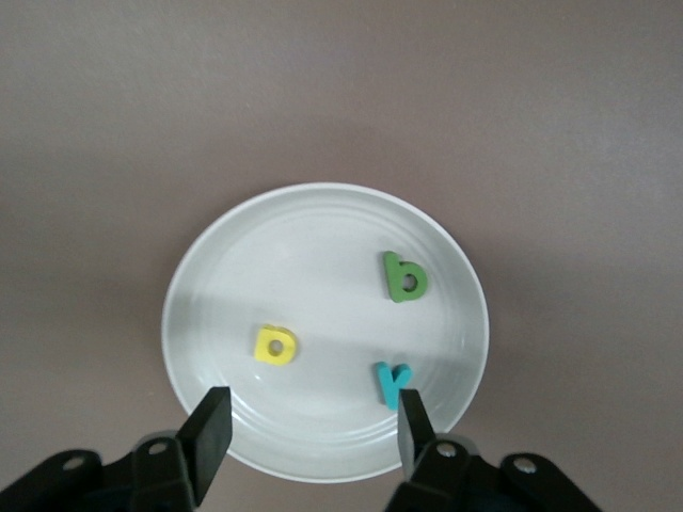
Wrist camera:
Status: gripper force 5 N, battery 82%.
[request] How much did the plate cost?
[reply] I can't tell the plate's price from a photo.
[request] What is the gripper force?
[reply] 5 N
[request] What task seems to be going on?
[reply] The gripper seems to be picking up or placing small colourful pieces on a plate.
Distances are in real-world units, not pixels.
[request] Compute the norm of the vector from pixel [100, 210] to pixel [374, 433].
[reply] 233 millimetres
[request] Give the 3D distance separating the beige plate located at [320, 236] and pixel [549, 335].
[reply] 170 millimetres
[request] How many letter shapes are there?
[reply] There are three letter shapes.
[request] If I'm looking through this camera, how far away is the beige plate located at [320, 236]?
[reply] 257 millimetres
